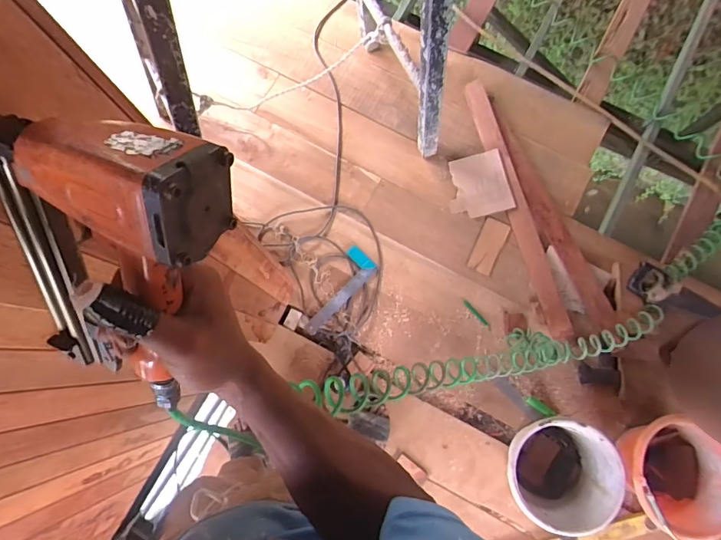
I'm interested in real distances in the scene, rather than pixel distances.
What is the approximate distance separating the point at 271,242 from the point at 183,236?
1.229 metres

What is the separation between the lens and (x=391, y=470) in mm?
382

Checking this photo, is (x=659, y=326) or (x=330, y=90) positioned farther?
(x=330, y=90)

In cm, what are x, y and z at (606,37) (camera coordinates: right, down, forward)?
(76.4, -72.3, 136.6)

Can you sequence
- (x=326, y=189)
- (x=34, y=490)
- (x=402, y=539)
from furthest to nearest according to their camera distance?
1. (x=326, y=189)
2. (x=34, y=490)
3. (x=402, y=539)

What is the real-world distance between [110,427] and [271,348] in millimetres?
516

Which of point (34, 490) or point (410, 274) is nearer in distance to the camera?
point (34, 490)

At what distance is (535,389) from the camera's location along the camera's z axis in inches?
51.44

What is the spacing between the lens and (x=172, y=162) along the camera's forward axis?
214 millimetres

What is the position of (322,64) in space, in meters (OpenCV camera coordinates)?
(-0.133, -0.709, 1.519)

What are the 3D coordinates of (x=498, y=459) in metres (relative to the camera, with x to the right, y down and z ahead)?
(0.391, 0.538, 1.246)

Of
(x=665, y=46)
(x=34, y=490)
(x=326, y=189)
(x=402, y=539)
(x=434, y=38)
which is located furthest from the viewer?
(x=665, y=46)

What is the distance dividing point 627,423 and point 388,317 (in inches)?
29.13

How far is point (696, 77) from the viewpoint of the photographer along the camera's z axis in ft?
7.082

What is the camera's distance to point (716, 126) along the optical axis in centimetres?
121.2

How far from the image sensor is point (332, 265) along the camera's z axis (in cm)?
140.7

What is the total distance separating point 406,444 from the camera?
50.78 inches

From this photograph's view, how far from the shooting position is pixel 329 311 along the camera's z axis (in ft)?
4.584

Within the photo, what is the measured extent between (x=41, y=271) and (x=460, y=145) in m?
1.295

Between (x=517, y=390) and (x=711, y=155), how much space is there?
817mm

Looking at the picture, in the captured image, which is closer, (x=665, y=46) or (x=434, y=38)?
(x=434, y=38)

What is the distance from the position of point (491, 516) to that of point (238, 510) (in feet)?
3.327

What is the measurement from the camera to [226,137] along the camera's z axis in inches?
59.56
